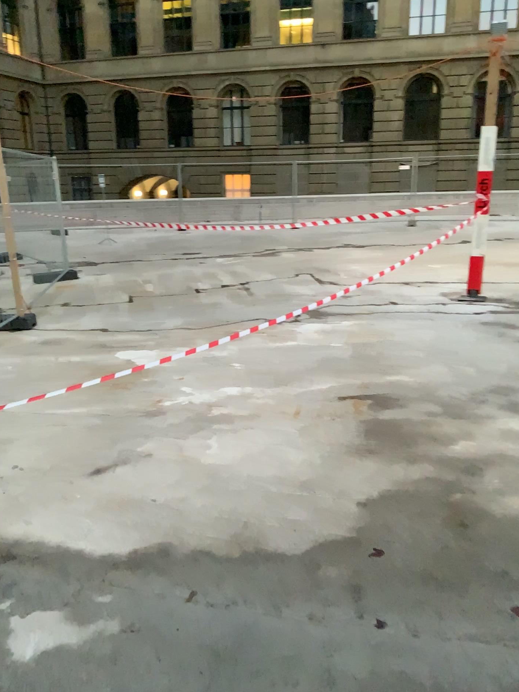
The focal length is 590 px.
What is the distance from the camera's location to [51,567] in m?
2.47

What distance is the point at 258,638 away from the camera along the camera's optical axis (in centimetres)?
202

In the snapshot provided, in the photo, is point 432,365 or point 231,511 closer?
point 231,511

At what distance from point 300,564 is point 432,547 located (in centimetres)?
57

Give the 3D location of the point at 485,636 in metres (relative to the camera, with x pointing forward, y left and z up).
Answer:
(1.99, -0.76, -0.98)

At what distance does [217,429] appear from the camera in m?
3.78

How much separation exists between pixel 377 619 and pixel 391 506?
768 millimetres

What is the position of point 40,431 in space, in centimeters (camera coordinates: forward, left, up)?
(382, 142, -56)

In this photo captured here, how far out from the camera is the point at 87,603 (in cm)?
224

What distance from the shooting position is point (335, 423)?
3.78 metres

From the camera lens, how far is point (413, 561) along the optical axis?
2.40 meters

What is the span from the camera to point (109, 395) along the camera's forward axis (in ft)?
14.5

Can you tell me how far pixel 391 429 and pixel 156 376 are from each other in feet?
6.78

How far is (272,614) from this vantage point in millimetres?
2137

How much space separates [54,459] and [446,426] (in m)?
2.38

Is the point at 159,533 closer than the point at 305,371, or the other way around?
the point at 159,533

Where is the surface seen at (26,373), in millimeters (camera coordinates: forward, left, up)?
(4818, 1910, -229)

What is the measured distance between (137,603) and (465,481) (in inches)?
67.4

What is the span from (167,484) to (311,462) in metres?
0.80

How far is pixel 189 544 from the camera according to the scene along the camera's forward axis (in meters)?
2.58
